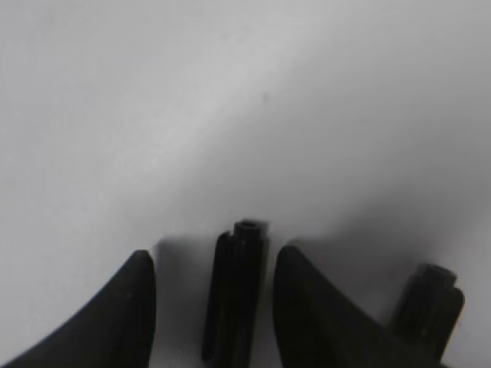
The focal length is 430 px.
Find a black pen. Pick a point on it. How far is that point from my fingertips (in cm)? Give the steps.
Where the fingertips would meet: pixel (215, 282), depth ≈ 12.1 cm
Black pen: pixel (234, 295), depth ≈ 11.9 cm
Forward = object depth - fingertip depth = 11.9 - 12.1 = -0.2 cm
Right of the fingertips ≈ 0.5 cm
Down from the fingertips ≈ 0.3 cm
Total distance = sqrt(forward^2 + right^2 + down^2) = sqrt((-0.2)^2 + 0.5^2 + 0.3^2) = 0.6 cm
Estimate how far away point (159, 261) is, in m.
0.129
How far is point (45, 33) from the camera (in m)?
0.125
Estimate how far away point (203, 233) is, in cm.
12.6
